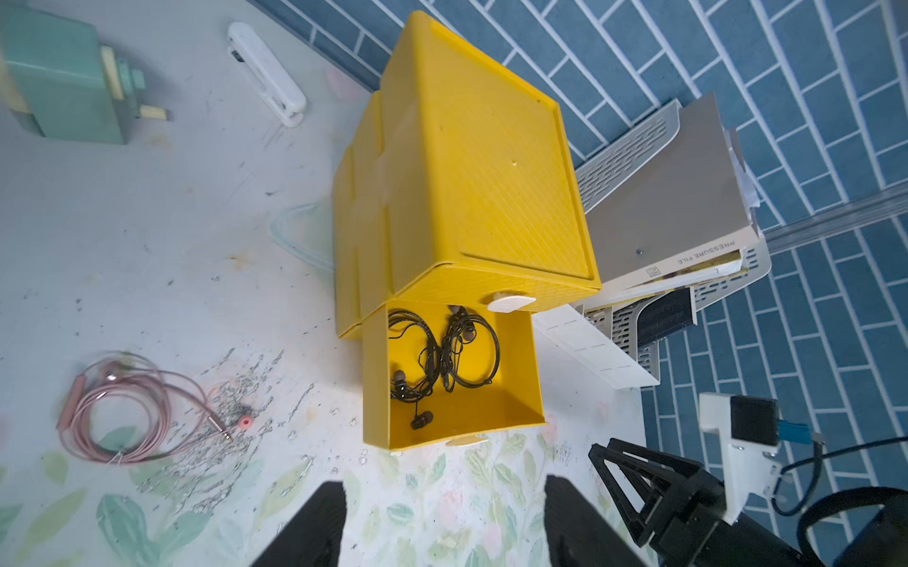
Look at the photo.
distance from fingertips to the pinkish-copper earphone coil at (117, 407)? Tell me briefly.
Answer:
31.2cm from the fingertips.
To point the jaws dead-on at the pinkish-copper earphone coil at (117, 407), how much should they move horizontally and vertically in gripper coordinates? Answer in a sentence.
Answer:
It's 26.5cm left and 9.8cm down in the gripper's frame.
